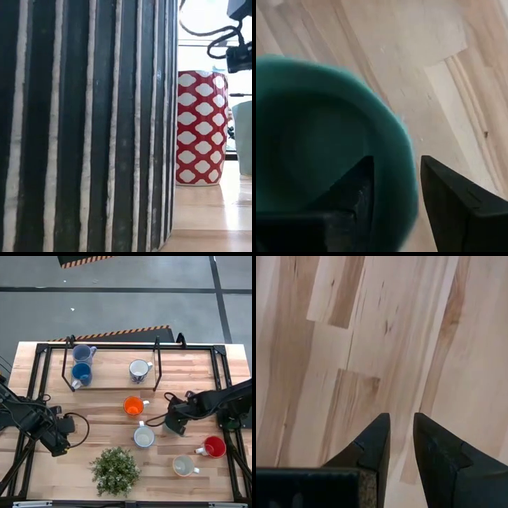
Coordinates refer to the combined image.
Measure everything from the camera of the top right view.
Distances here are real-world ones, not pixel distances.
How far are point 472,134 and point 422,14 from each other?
9.9 cm

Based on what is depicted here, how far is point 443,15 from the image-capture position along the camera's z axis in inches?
6.75

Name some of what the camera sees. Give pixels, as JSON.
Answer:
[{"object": "green mug", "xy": [276, 140]}]

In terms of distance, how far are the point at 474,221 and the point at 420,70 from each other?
13.1cm

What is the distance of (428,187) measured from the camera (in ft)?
0.303

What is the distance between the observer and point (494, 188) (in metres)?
0.183

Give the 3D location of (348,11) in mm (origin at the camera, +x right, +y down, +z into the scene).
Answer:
(-24, -84, 165)

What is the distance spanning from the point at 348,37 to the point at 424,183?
0.120 m

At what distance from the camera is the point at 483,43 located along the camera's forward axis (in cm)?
17.6

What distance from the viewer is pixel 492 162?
18.1 centimetres

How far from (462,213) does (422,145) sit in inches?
4.37

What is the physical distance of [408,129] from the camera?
0.571ft

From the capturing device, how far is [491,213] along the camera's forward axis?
2.26 inches

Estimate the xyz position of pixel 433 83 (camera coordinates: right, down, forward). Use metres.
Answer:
(0.039, -0.032, 0.174)

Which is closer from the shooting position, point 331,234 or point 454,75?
point 331,234

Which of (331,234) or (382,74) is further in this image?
(382,74)

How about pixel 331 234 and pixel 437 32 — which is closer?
pixel 331 234

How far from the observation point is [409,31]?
0.170 meters
